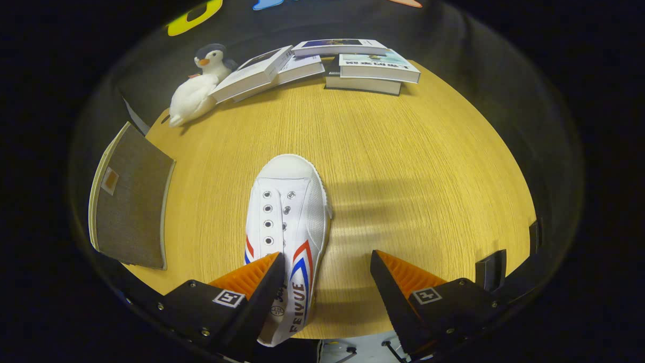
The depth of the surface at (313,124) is 29 cm.
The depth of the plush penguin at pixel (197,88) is 30 cm.
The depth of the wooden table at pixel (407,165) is 24 cm.
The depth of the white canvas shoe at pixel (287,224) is 16 cm.
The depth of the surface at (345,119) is 29 cm.
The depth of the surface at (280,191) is 18 cm.
